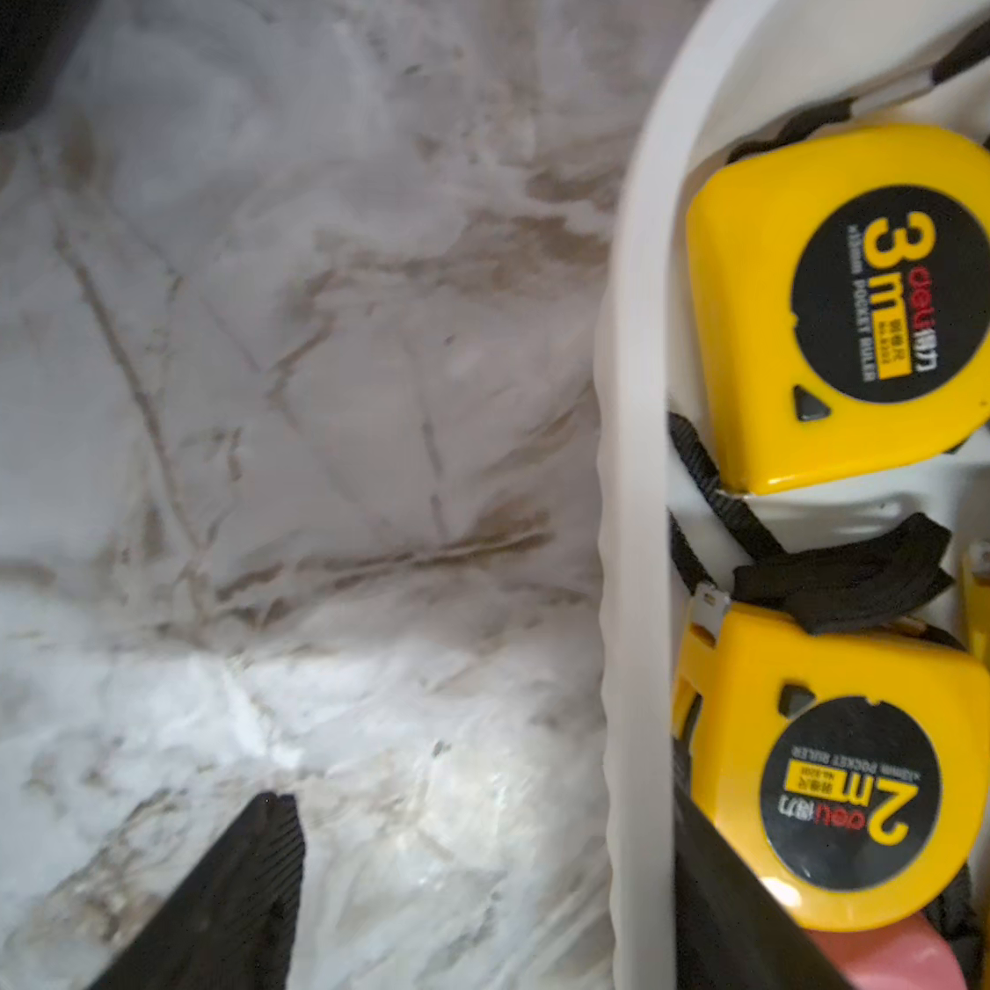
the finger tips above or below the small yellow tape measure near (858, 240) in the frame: below
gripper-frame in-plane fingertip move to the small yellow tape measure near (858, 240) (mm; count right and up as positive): 65, 78
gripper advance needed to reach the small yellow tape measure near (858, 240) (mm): 44
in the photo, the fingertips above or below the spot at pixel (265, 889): above
